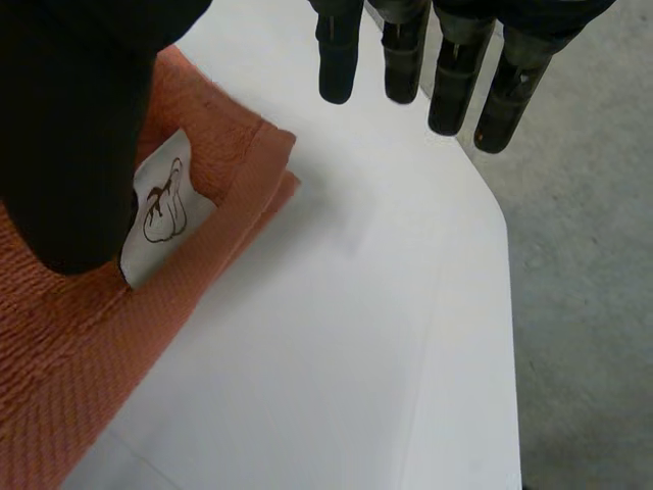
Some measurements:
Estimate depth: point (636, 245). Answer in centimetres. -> 55.9 centimetres
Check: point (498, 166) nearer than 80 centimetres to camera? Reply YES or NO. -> YES
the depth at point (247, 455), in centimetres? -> 13.7 centimetres
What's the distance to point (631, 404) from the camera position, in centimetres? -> 69.7 centimetres
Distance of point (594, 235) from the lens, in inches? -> 22.5 inches
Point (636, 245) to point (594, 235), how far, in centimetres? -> 5.4 centimetres
